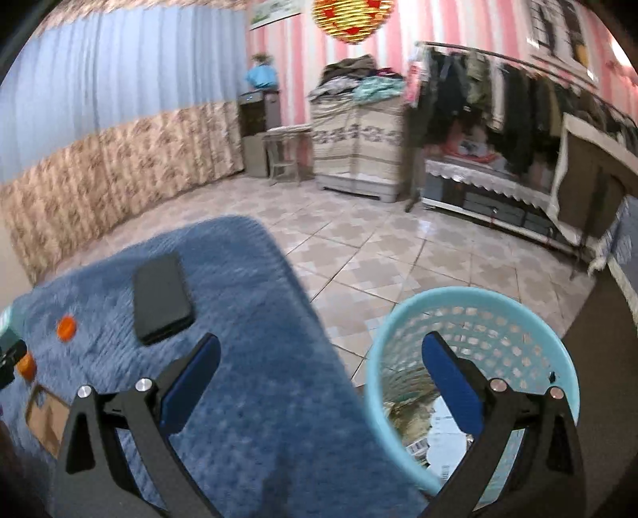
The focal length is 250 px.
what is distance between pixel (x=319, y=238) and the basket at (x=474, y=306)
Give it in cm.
119.1 cm
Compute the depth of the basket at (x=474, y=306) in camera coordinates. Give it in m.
0.264 m
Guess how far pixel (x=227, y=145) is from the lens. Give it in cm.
253.2 cm
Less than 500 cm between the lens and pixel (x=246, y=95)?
yes
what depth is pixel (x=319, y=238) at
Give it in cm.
142.2 cm
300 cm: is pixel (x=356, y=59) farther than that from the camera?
no
